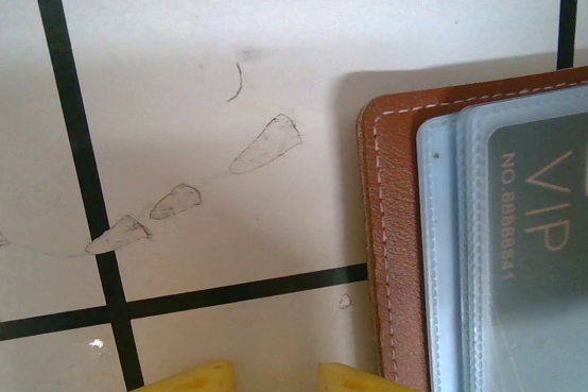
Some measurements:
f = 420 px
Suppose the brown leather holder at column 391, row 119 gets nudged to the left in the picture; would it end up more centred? yes
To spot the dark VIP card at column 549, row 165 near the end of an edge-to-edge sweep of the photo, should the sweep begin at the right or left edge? left
